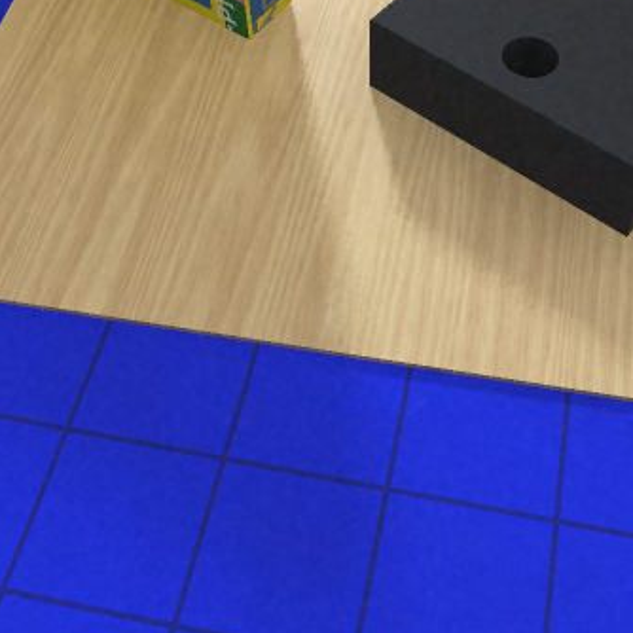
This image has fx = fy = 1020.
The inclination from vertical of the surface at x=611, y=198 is 0 deg.
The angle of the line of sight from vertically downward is 32 deg.
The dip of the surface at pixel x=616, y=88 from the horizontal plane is 0 deg.
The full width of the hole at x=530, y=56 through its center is 2.1 centimeters.
